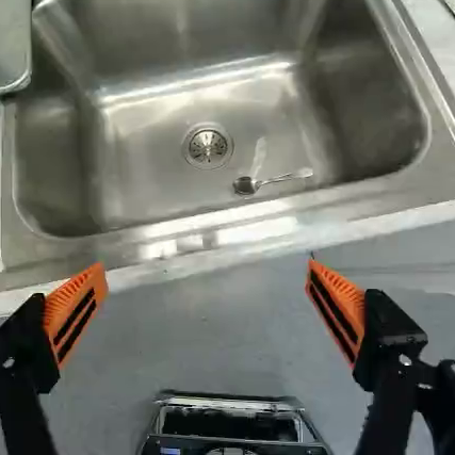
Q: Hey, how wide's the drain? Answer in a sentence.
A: The drain has a width of 106 mm.
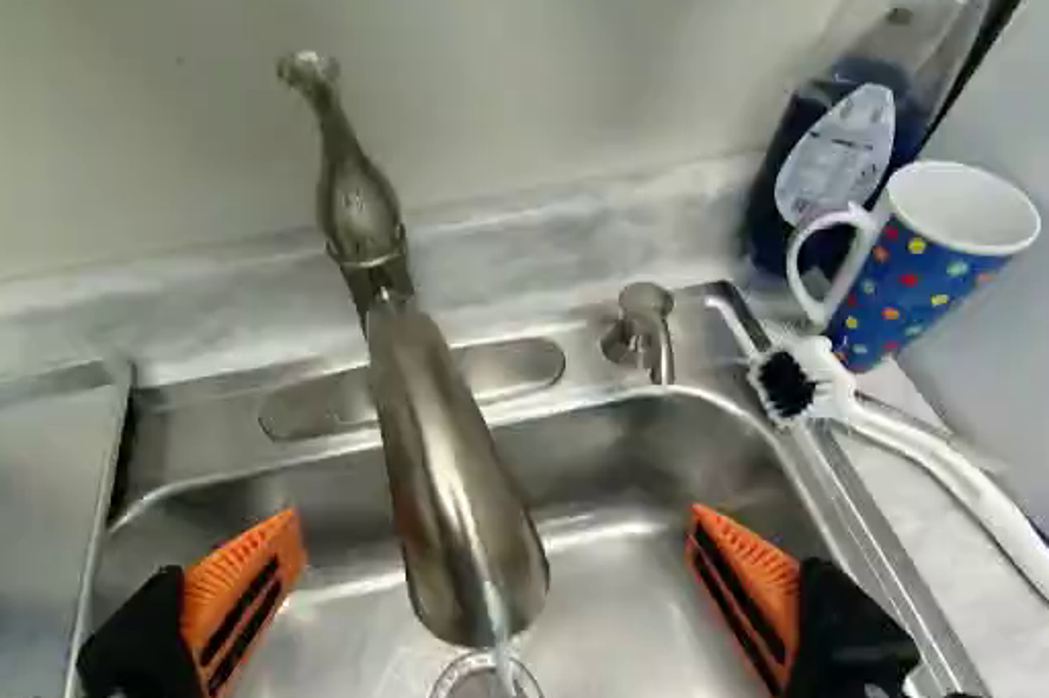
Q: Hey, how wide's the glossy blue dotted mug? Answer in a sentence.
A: The glossy blue dotted mug has a width of 87 mm.
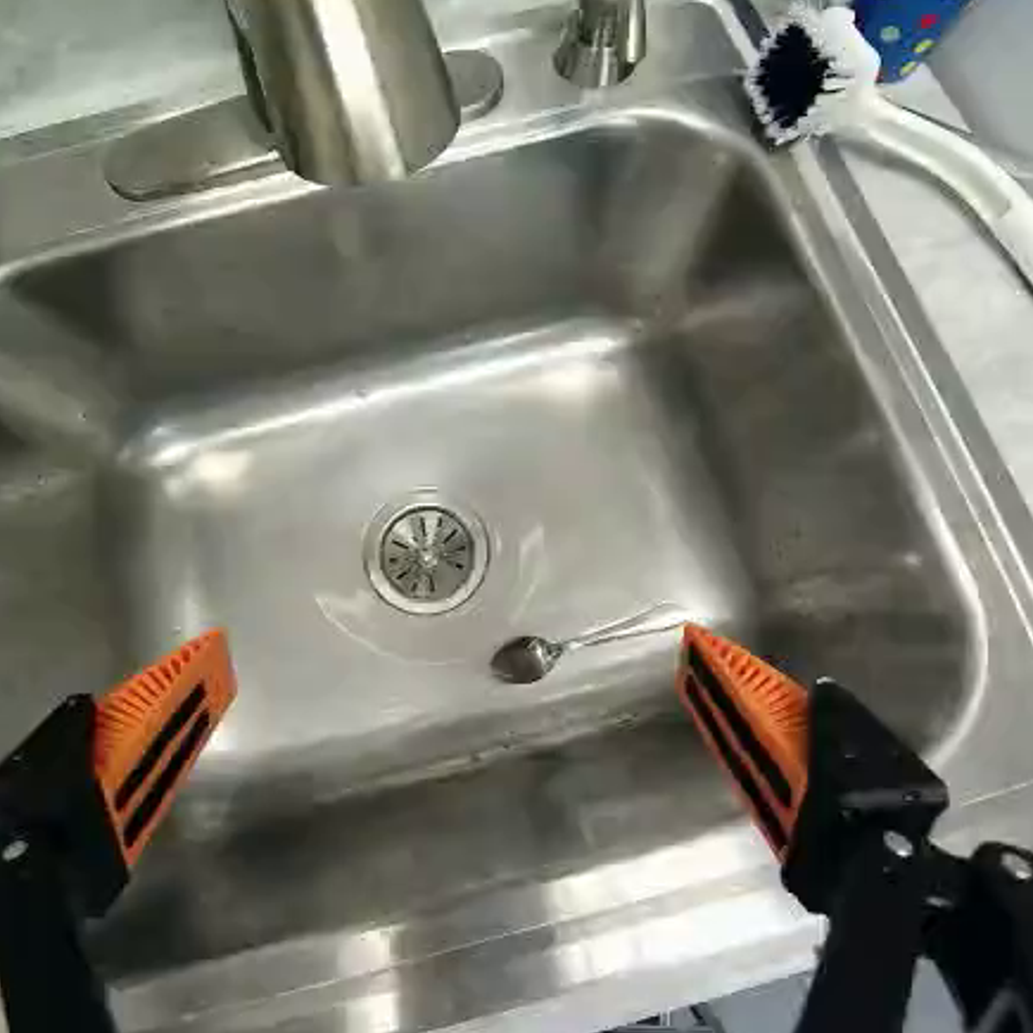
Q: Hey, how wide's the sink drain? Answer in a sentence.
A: The sink drain has a width of 108 mm.
